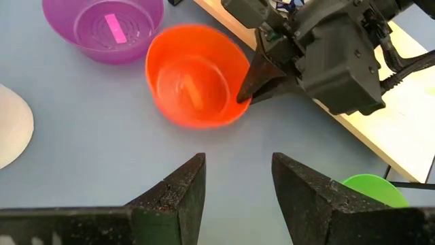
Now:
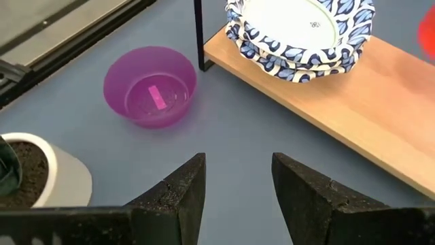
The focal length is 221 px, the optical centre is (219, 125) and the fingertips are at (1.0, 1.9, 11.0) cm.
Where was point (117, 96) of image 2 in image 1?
[63, 17]
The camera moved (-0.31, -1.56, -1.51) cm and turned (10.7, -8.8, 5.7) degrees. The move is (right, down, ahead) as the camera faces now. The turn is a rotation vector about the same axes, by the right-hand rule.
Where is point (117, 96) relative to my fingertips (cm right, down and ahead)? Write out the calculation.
In image 1: (63, 17)
Lens distortion: small, but the parallax is too slight for a reliable depth
Depth ≈ 31.3 cm
Right of the camera ≈ -14.6 cm
Down from the camera ≈ -4.1 cm
From the fingertips = (right, down, depth) - fingertips = (-14.6, -4.1, 31.3) - (1.0, 1.9, 11.0) = (-15.6, -6.0, 20.3) cm
Is that point where the fingertips would close? no
